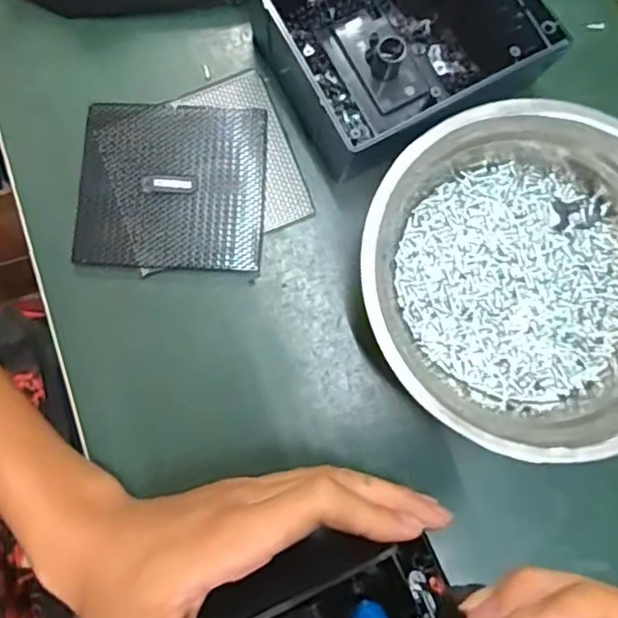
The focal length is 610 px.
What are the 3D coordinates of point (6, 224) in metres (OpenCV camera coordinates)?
(-0.320, -0.091, 0.620)

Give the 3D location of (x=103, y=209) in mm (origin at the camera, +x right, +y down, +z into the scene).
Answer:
(-121, -59, 347)

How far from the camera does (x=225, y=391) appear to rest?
35.5 cm

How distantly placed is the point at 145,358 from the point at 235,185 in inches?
4.51

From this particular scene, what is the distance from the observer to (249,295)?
35.7 cm

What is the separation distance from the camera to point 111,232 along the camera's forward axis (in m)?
0.345

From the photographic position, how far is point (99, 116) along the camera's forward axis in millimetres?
349

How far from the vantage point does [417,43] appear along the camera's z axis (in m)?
0.362

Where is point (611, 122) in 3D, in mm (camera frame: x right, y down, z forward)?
(152, -96, 311)

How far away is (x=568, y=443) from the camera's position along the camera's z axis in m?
0.306

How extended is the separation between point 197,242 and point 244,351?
68 millimetres

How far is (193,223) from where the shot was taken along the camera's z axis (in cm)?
34.8

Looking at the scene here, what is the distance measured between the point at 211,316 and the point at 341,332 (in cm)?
7.5

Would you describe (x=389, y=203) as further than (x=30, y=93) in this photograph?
No

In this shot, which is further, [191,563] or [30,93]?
[30,93]

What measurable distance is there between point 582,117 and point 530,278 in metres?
0.088

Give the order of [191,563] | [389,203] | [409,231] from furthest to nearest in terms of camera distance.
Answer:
[409,231] > [389,203] > [191,563]

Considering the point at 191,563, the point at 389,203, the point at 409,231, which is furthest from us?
the point at 409,231

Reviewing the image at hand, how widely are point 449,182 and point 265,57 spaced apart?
0.138m

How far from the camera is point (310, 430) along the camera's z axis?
1.165 ft

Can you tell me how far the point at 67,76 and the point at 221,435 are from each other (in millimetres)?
241

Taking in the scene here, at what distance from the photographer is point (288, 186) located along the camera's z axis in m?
0.360
